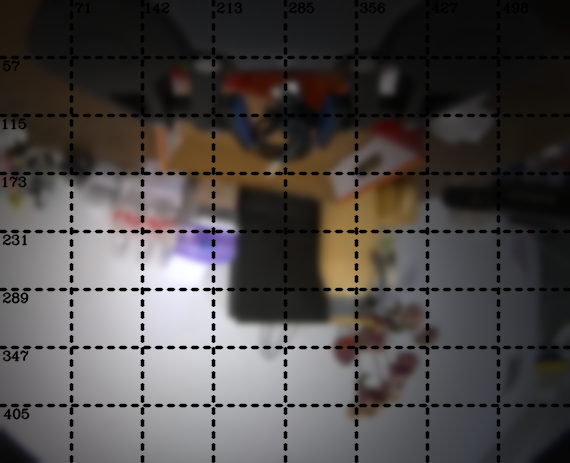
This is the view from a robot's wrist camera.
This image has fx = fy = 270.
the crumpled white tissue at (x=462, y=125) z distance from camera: 11.3in.
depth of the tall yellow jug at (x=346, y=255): 20.7in.
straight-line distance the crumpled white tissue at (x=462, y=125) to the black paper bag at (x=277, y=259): 18.7in.
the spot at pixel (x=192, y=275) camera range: 22.5in.
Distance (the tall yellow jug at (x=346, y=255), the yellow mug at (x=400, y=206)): 6.2in.
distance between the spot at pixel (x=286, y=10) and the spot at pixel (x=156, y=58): 1.3in.
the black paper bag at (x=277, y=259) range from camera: 24.1in.
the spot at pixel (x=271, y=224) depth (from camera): 24.6in.
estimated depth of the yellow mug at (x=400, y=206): 20.8in.
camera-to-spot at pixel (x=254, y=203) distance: 24.2in.
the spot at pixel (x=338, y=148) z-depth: 17.4in.
